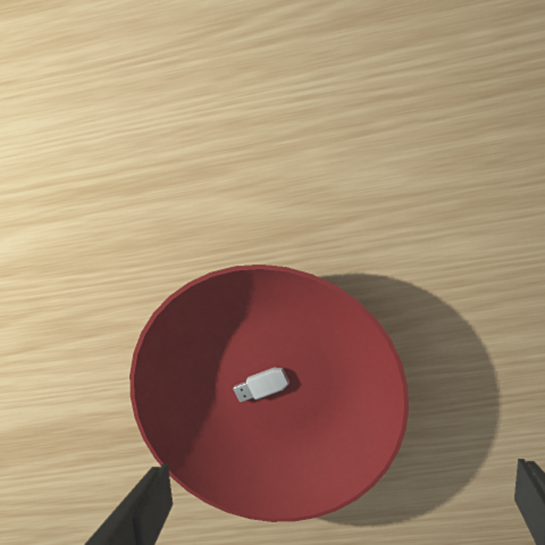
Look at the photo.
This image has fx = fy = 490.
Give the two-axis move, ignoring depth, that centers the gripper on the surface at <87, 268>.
Roughly 18.0 cm left and 1.5 cm up.

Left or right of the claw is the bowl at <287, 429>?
Pretty sure it's left.

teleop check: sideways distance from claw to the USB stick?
About 5.6 cm left, I think.

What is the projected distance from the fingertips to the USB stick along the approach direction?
18.3 cm or so.

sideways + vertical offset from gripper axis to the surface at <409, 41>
Approximately 4.1 cm right and 16.1 cm up.

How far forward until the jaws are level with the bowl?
18.8 cm ahead.

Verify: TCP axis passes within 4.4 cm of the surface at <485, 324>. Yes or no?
no

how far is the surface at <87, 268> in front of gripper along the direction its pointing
Roughly 20.7 cm.

